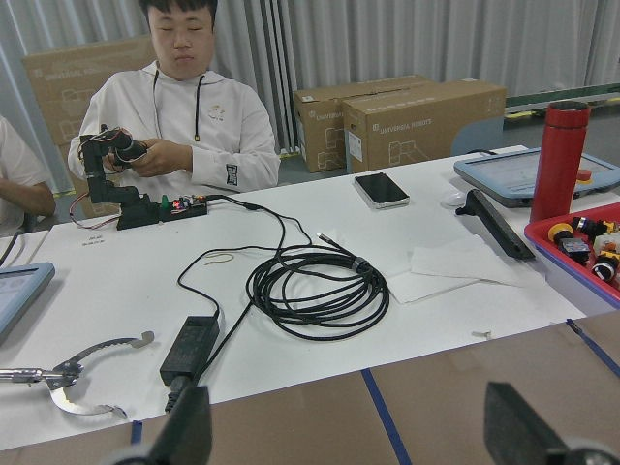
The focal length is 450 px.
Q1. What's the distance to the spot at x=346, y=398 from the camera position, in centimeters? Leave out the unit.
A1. 45.1

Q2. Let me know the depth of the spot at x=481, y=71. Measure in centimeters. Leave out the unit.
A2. 339.9

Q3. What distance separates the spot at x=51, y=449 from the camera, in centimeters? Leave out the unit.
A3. 42.9

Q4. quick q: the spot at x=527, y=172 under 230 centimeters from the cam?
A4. yes

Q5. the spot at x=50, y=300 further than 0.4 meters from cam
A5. yes

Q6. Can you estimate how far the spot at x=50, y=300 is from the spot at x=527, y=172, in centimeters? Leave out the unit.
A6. 95.1

